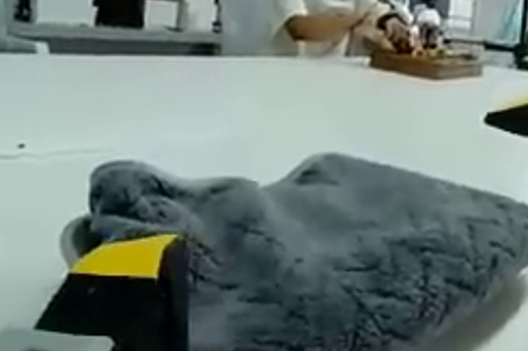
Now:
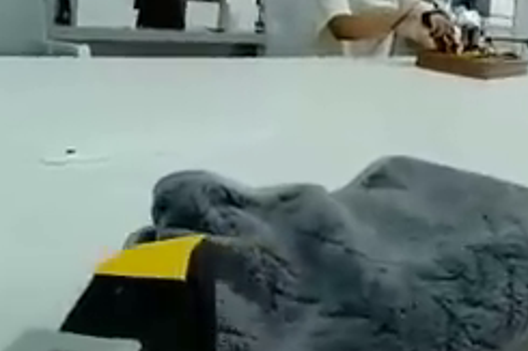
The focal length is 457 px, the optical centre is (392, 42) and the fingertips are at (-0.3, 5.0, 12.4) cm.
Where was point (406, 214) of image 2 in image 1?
[332, 208]
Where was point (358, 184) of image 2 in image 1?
[291, 179]
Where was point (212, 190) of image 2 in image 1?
[143, 180]
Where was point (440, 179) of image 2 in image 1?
[370, 176]
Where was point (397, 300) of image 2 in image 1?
[307, 287]
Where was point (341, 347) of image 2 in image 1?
[252, 330]
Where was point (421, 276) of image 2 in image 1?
[335, 267]
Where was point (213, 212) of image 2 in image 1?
[143, 201]
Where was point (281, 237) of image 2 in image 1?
[210, 228]
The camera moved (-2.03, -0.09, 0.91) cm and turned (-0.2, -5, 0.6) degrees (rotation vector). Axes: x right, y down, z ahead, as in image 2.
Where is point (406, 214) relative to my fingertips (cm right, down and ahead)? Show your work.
Match in image 1: (332, 208)
Lens distortion: too large to triangulate
Estimated depth ≈ 24.8 cm
Right of the camera ≈ 0.8 cm
Down from the camera ≈ 9.8 cm
From the fingertips = (right, down, depth) − fingertips = (0.8, 9.8, 24.8) − (-0.3, 5.0, 12.4) = (1.1, 4.8, 12.4) cm
Would the fingertips close on that exact spot? no
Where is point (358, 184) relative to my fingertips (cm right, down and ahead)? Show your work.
Match in image 1: (291, 179)
Lens distortion: too large to triangulate
Estimated depth ≈ 31.4 cm
Right of the camera ≈ -2.4 cm
Down from the camera ≈ 10.1 cm
From the fingertips = (right, down, depth) − fingertips = (-2.4, 10.1, 31.4) − (-0.3, 5.0, 12.4) = (-2.1, 5.1, 19.0) cm
Would the fingertips close on that exact spot? no
